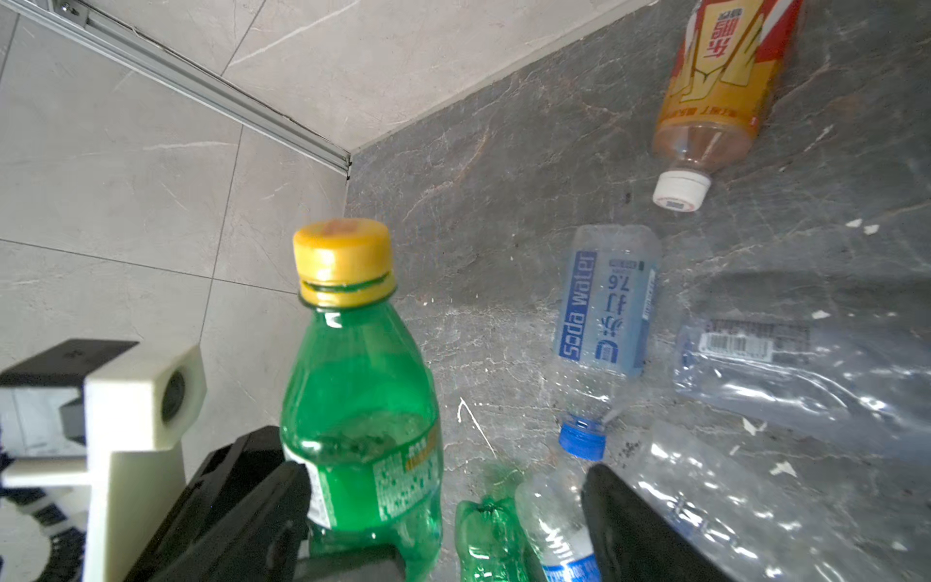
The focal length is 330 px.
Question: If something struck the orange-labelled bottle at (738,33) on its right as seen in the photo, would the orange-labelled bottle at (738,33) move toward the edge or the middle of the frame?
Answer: the middle

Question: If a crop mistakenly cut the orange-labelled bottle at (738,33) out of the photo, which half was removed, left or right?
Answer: right

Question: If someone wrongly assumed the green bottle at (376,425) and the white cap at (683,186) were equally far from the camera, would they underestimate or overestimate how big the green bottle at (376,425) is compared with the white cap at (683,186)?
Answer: overestimate

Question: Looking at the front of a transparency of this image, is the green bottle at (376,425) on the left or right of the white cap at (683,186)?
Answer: left

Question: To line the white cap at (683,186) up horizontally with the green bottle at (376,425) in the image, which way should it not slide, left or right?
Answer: right

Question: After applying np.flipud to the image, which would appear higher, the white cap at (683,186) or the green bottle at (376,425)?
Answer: the green bottle

